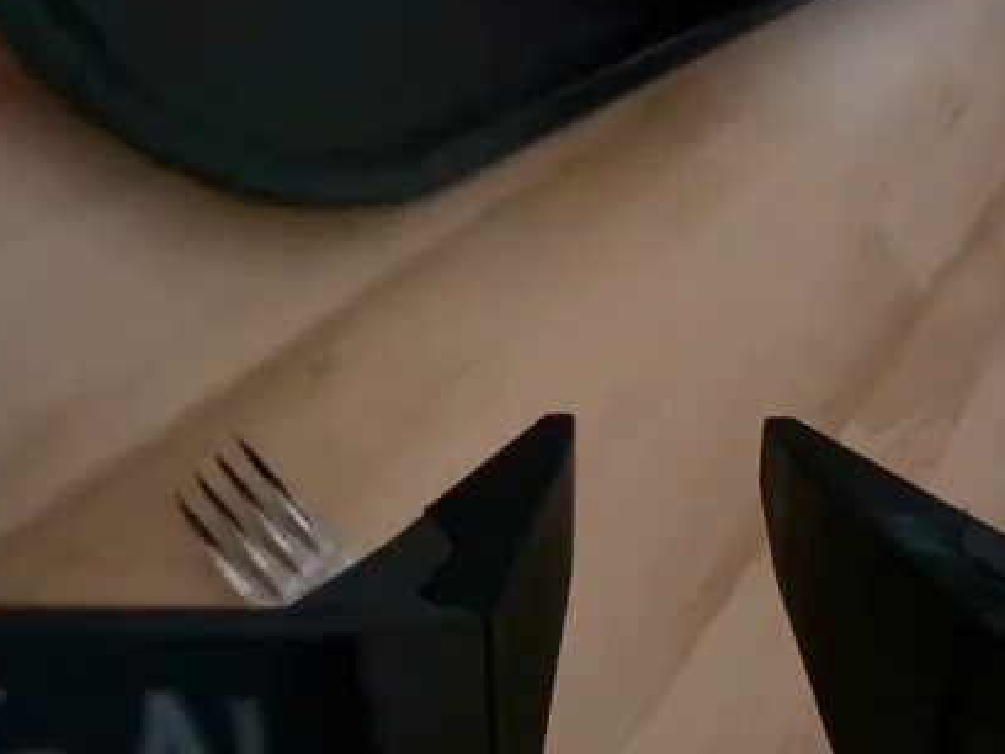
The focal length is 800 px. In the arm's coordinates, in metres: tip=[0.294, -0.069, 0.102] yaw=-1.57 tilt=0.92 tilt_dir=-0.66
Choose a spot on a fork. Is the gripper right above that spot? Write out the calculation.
Fork: pixel (279, 555)
Going straight down, the gripper lands at: (340, 518)
Gap right in the picture ≈ -0.013 m
Gap up in the picture ≈ -0.009 m
Picture right, in the arm's axes = (cos(yaw), sin(yaw)) = (cos(-1.57), sin(-1.57)) = (0.001, -1.000)
Picture up, in the arm's axes = (-sin(yaw), cos(yaw)) = (1.000, 0.001)
Move = gap right * picture right + gap up * picture up = -0.013 * (0.001, -1.000) + (-0.009) * (1.000, 0.001) = (-0.009, 0.013) m
Target = tip + move = (0.294, -0.069) + (-0.009, 0.013) = (0.285, -0.056) m
Length of the move = sqrt((-0.009)^2 + 0.013^2) = 0.016 m
Lined up (within 0.02 m)? 0.016 < 0.02, so yes
